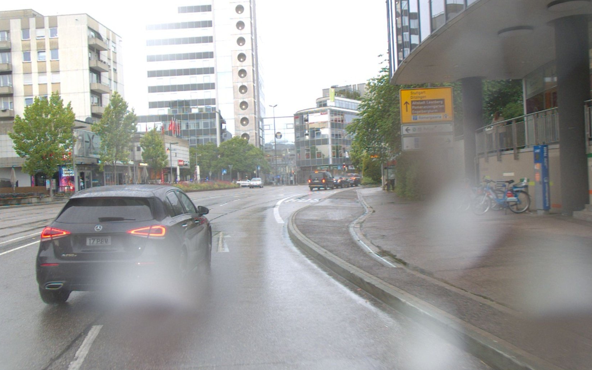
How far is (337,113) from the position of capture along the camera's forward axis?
28.3 m

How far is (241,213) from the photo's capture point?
25.4 meters

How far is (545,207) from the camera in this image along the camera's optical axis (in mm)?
16303

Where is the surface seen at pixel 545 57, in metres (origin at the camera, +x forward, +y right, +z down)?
(20.55, 8.76, -4.27)

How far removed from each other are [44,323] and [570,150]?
1367cm

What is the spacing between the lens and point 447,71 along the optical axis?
22.4 meters

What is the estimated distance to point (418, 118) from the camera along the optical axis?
27894 millimetres

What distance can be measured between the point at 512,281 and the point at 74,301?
527 centimetres

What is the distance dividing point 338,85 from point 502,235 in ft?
56.0

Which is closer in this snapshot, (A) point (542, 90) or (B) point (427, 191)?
(A) point (542, 90)

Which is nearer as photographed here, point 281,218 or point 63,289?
point 63,289

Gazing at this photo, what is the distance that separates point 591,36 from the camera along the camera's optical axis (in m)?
17.7

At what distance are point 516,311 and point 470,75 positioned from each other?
18.9 m

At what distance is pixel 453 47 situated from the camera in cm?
1820

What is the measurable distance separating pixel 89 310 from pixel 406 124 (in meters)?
23.2

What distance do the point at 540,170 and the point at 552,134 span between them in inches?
44.7

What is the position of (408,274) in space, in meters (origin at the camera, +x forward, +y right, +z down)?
(8.32, 1.60, 1.21)

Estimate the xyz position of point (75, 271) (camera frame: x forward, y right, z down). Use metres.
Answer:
(6.25, -2.39, 0.90)

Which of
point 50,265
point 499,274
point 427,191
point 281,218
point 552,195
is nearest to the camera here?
point 50,265

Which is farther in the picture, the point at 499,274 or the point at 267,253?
the point at 267,253

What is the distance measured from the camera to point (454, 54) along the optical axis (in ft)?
63.3

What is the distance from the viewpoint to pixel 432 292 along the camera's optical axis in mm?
6974

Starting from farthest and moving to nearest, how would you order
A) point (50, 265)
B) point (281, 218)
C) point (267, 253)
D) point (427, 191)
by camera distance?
point (427, 191)
point (281, 218)
point (267, 253)
point (50, 265)
